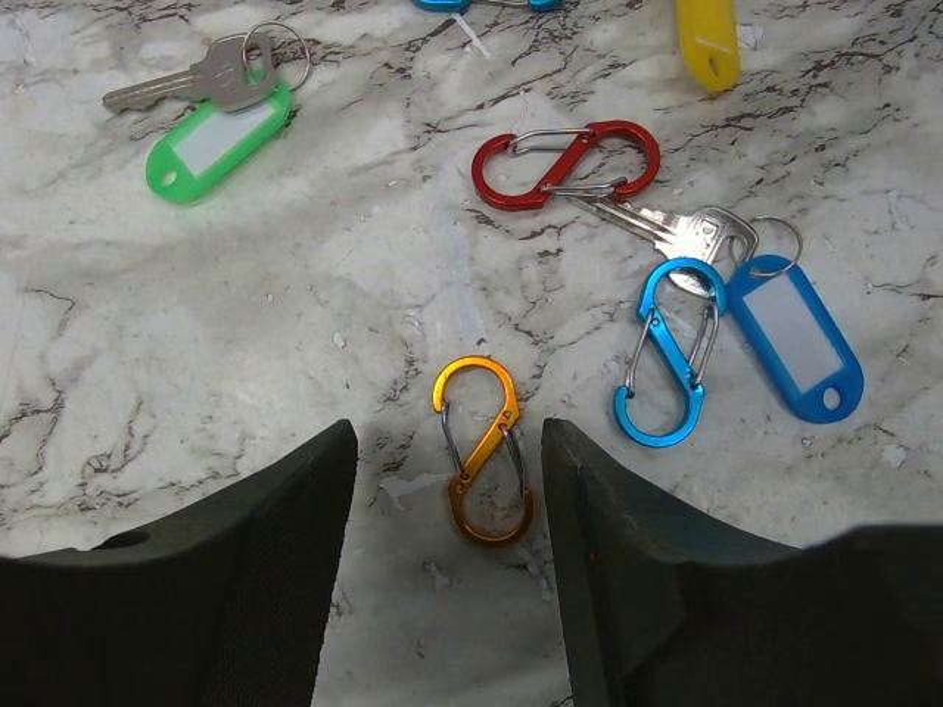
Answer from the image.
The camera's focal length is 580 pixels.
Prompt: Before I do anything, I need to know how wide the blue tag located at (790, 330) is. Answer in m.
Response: 0.023m.

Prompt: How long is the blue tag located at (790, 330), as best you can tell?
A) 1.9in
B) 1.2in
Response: A

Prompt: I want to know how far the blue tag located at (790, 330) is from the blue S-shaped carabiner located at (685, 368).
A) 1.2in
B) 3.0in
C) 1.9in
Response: A

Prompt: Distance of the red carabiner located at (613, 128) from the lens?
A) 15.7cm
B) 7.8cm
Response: A

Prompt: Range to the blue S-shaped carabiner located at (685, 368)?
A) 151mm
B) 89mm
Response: A

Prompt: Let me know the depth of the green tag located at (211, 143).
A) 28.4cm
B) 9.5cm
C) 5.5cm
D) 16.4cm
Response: D

